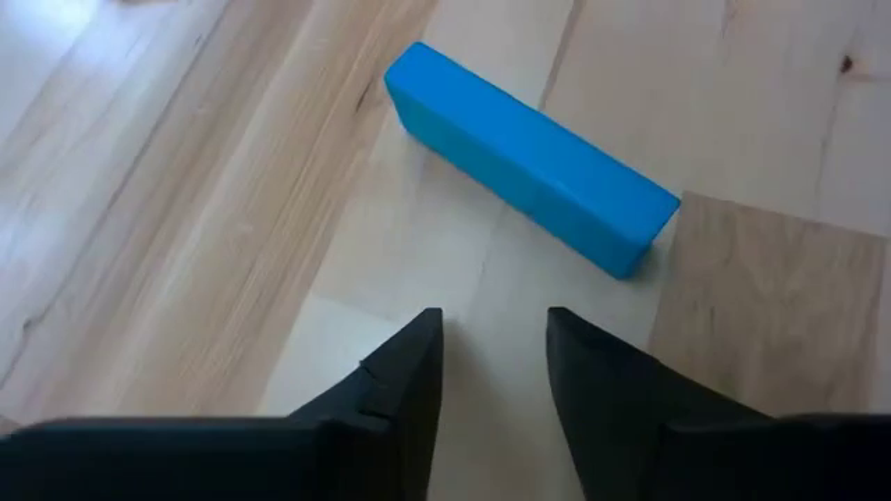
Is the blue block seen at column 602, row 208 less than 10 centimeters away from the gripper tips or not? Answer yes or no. yes
